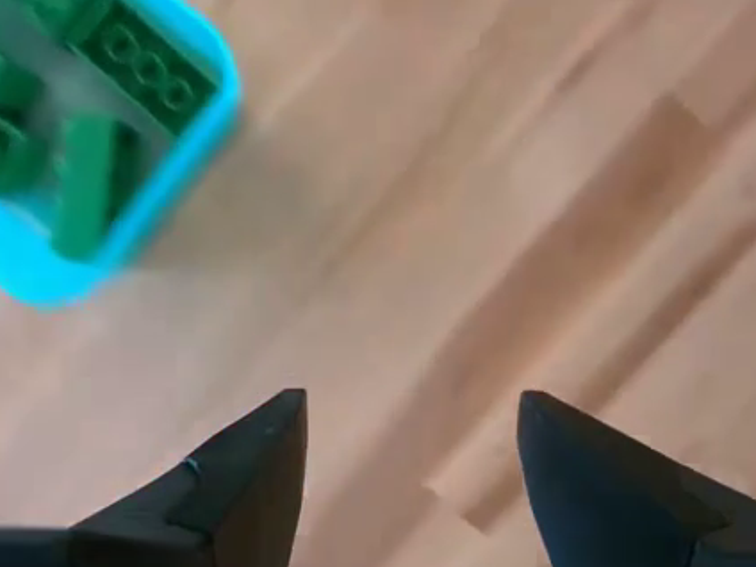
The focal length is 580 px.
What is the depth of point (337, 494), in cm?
29.9
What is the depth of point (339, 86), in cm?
27.9
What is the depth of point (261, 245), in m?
0.285
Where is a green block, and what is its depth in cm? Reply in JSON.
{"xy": [98, 164], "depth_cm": 25.0}
